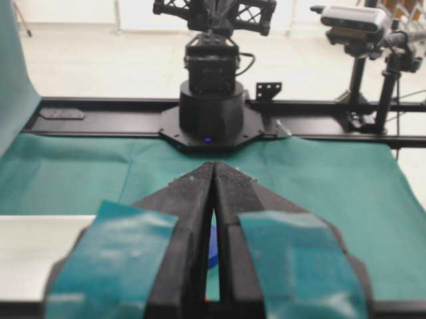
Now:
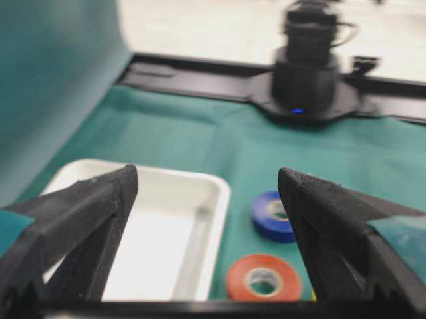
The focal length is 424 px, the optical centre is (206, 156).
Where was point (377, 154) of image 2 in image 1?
[284, 173]
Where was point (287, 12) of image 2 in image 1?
[187, 48]
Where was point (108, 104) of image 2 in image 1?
[15, 154]
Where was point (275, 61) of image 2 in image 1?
[180, 94]
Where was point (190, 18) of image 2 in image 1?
[106, 58]
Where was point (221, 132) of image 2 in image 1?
[135, 169]
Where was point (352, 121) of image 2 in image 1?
[260, 144]
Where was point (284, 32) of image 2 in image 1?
[185, 66]
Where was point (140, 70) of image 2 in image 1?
[49, 115]
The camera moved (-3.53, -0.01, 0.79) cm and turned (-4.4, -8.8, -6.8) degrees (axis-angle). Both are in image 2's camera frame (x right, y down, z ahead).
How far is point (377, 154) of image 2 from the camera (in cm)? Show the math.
In image 1: (284, 173)
Lens distortion: small
Corrected for the turn = (284, 173) rotated by (4.4, 8.8, 6.8) degrees = (353, 154)
Disparity in x = 353 - 377 = -24 px
Pixels from centre = 353 - 206 = 147 px
Depth = (focal length * move right - pixels from centre * move ahead) / disparity = (424 * (-3.53) - 147 * 0.79) / (-24) = (-1496.72 - 116.13) / (-24) = -1612.85 / (-24) = 67.2 cm
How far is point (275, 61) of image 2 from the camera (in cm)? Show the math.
In image 1: (180, 94)
Lens distortion: small
Corrected for the turn = (180, 94) rotated by (4.4, 8.8, 6.8) degrees = (255, 61)
Disparity in x = 255 - 275 = -20 px
Pixels from centre = 255 - 206 = 49 px
Depth = (focal length * move right - pixels from centre * move ahead) / disparity = (424 * (-3.53) - 49 * 0.79) / (-20) = (-1496.72 - 38.71) / (-20) = -1535.43 / (-20) = 76.8 cm
